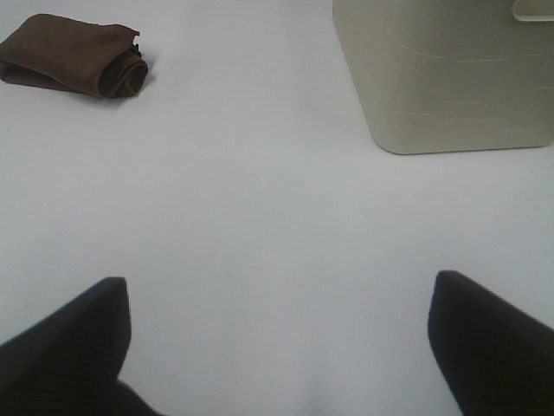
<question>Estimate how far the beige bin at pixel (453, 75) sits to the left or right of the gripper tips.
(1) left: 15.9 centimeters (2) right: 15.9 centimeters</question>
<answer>(2)</answer>
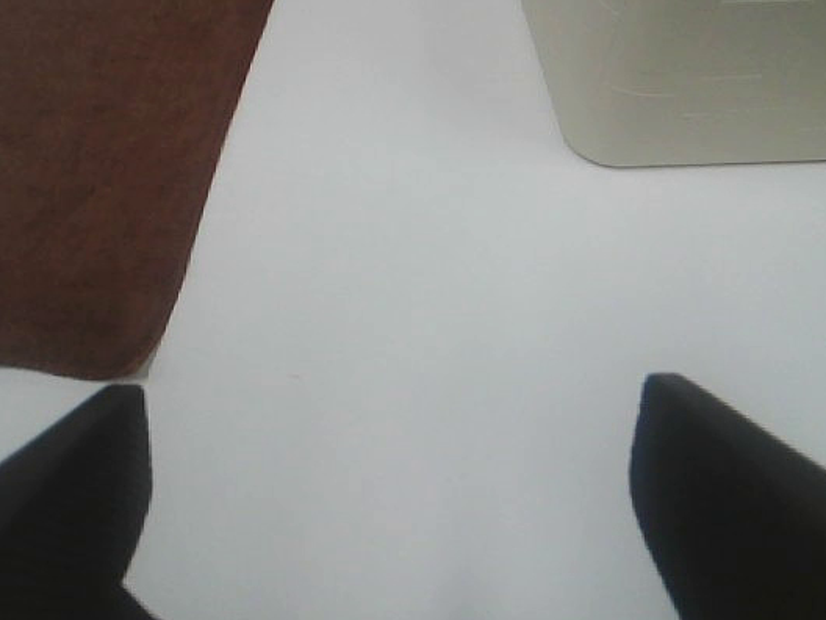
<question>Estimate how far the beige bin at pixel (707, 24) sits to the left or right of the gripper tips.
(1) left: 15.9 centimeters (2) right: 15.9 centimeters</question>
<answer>(2)</answer>
